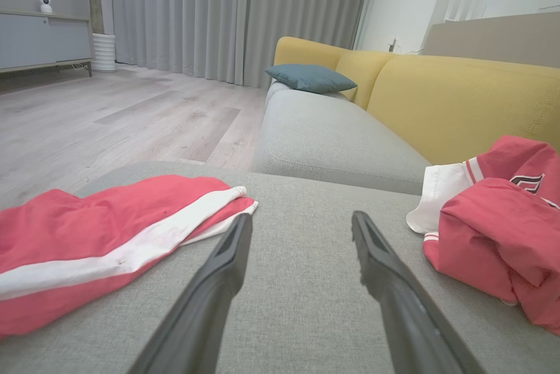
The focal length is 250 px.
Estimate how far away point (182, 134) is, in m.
1.53
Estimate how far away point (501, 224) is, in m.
0.23
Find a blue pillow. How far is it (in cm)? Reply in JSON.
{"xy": [312, 78], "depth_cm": 161.2}
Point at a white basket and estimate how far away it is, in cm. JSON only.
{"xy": [103, 64], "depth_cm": 258.4}
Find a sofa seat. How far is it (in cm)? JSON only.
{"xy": [326, 143], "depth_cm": 70.6}
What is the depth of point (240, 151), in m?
1.47
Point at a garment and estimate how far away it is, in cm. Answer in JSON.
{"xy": [61, 248], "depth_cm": 20.2}
